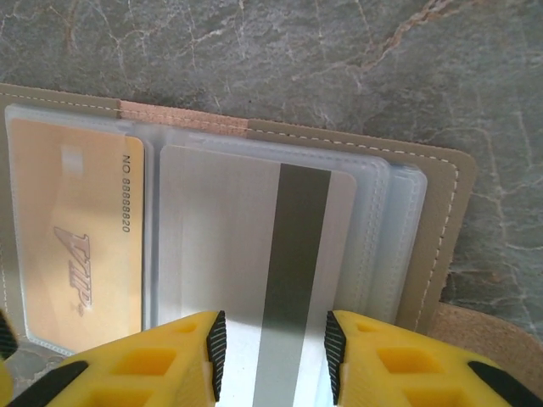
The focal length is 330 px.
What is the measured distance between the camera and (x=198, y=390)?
0.214ft

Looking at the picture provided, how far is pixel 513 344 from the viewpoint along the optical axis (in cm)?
8.5

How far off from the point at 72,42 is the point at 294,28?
2.96 inches

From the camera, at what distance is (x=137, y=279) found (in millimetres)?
109

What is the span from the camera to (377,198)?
8.1cm

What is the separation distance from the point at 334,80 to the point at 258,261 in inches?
2.09

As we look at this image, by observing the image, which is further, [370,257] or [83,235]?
[83,235]

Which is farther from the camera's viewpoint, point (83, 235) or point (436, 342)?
point (83, 235)

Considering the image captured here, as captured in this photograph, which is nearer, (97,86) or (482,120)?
(482,120)

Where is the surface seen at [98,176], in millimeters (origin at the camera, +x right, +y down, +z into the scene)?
(-56, -8, 105)

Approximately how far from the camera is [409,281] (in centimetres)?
8.6

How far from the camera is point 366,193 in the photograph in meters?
0.082

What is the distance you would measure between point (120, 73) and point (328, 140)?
70 mm

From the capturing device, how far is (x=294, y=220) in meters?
0.088

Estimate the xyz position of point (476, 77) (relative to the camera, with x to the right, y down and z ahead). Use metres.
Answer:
(0.047, -0.029, 0.076)

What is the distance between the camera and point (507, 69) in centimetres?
7.4

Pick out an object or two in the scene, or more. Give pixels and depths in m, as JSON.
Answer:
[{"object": "whitish card", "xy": [221, 237], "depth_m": 0.096}]
